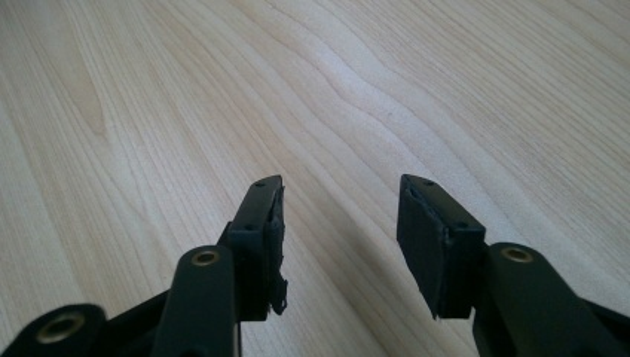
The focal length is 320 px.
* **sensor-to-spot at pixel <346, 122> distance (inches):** 6
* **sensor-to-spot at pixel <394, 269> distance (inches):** 5
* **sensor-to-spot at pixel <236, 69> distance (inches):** 7
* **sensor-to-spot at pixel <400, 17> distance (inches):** 7
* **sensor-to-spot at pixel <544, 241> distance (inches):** 5
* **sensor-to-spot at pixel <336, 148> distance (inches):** 6
